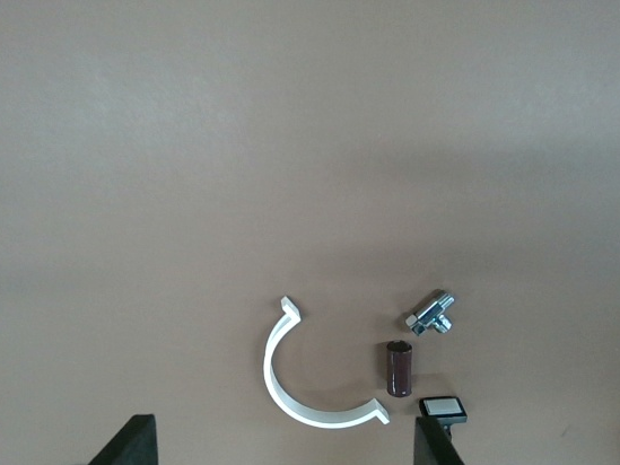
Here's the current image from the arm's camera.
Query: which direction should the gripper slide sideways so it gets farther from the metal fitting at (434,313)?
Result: Left
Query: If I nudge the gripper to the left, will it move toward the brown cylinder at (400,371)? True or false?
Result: False
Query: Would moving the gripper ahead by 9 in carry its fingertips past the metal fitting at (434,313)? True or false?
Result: False
